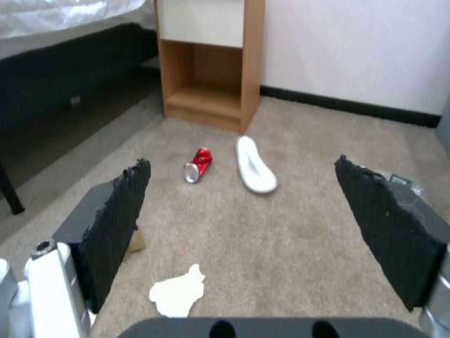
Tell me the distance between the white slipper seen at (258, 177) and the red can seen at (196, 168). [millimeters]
205 millimeters.
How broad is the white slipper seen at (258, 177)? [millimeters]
87 millimeters.
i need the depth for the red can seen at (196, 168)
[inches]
29.5 inches.
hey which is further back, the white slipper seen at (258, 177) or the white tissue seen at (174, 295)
The white slipper.
